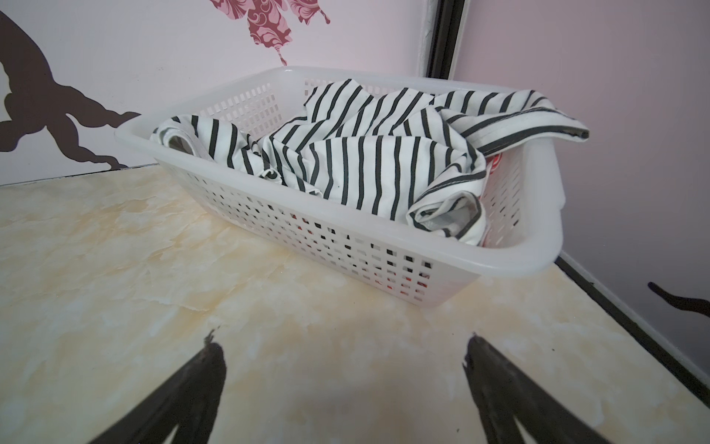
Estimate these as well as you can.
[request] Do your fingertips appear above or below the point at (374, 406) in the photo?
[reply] above
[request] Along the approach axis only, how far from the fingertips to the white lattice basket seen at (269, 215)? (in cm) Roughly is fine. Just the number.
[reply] 12
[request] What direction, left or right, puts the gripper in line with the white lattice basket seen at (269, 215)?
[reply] left
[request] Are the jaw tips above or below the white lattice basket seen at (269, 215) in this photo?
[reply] below
